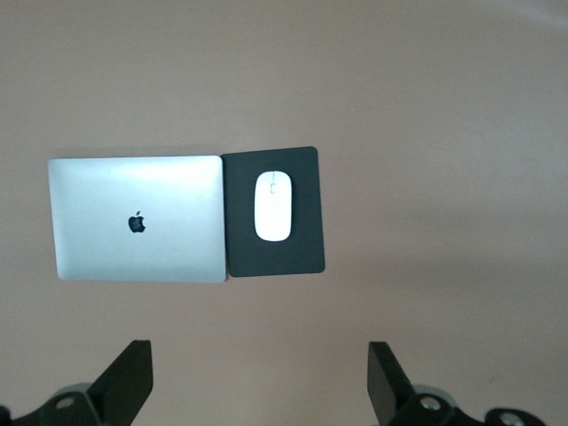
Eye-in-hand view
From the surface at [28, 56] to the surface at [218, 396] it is 66.6 cm.
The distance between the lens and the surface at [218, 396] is 64.7 cm.
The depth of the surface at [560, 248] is 58.0 cm.
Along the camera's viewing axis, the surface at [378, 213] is 59.7 cm out.
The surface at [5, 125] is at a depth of 62.8 cm.
